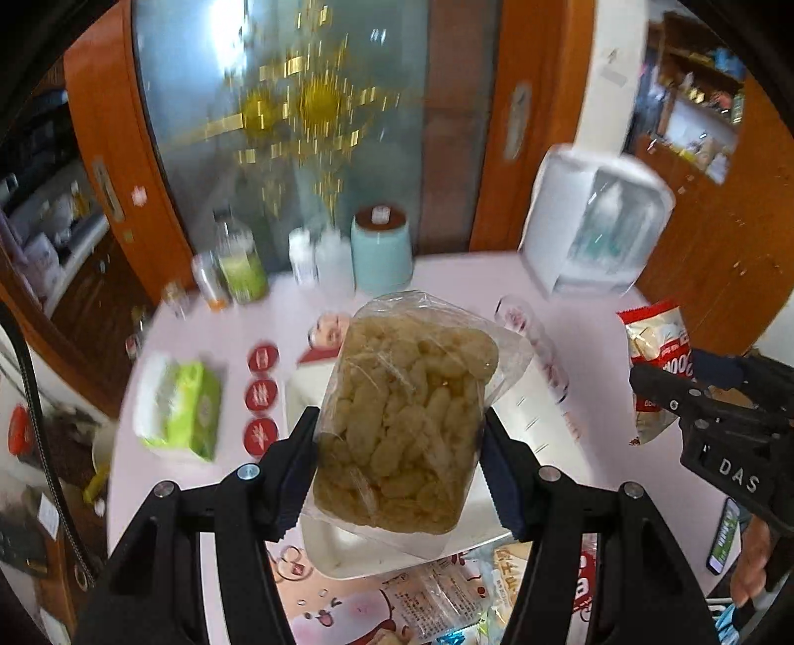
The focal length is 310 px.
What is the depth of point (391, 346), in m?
0.103
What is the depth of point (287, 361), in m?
0.450
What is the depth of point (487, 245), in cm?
63.6
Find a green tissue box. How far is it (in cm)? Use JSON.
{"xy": [181, 407], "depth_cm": 32.2}
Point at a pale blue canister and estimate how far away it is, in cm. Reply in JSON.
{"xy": [382, 253], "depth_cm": 47.2}
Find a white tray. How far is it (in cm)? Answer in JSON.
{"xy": [343, 551], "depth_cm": 28.3}
